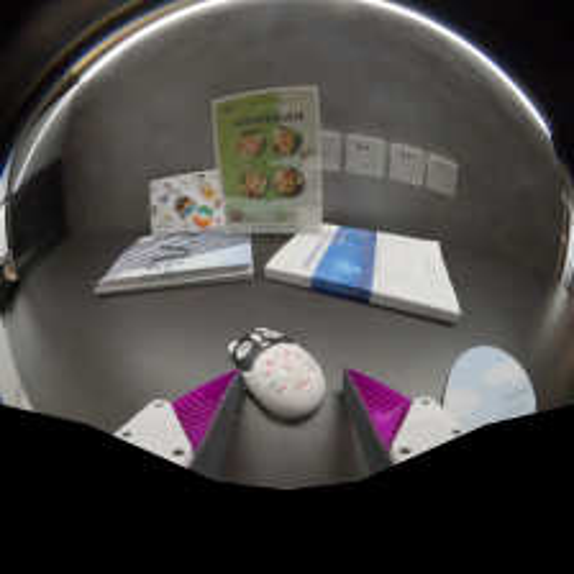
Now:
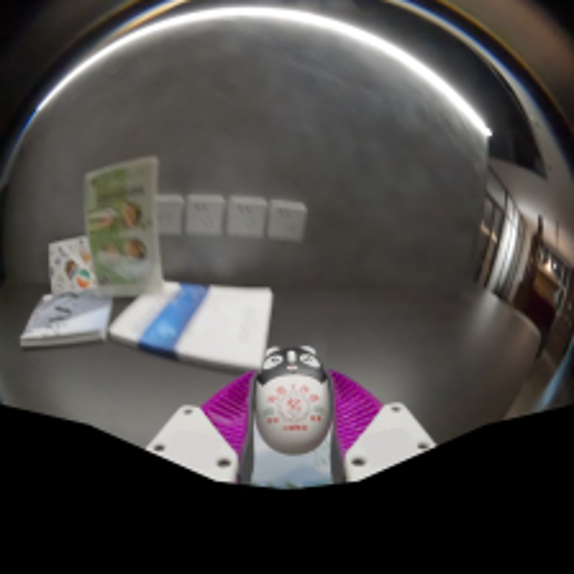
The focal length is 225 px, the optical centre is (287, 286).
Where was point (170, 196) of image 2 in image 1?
[326, 131]
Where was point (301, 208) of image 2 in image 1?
[453, 165]
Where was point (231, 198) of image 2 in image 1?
[391, 143]
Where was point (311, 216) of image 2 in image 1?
[461, 175]
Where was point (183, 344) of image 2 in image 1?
[375, 284]
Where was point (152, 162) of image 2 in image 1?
[313, 90]
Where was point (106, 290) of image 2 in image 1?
[239, 228]
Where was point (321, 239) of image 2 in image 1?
[469, 199]
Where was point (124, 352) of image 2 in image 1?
[287, 292]
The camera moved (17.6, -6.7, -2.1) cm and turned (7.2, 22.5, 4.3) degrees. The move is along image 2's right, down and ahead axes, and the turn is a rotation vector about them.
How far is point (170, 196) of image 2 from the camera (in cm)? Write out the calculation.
In image 1: (326, 131)
Lens distortion: too large to triangulate
Estimated depth ≈ 45.6 cm
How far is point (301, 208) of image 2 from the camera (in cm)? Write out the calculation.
In image 1: (453, 165)
Lens distortion: too large to triangulate
Estimated depth ≈ 54.6 cm
